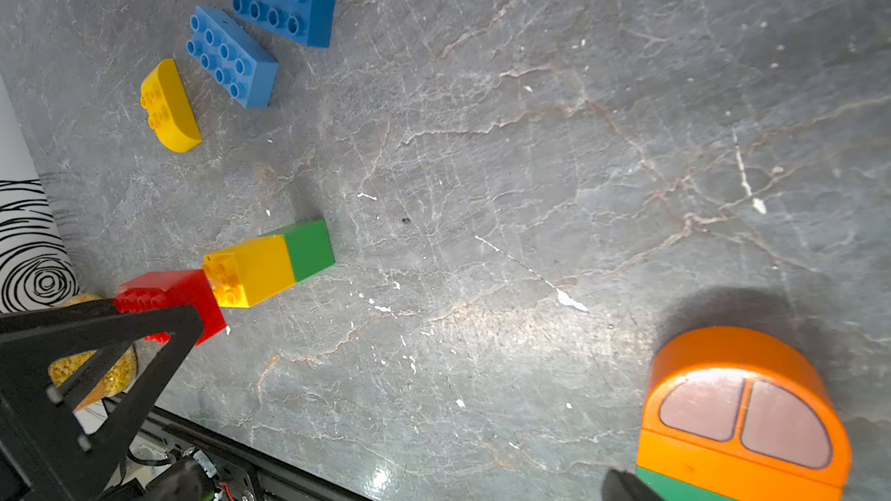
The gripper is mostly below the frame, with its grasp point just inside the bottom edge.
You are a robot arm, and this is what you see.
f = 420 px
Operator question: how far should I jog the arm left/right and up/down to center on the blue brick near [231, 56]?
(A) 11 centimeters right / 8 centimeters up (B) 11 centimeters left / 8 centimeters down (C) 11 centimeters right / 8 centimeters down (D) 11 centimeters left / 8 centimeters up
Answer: D
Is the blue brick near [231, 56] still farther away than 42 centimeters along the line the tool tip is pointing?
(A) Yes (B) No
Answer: B
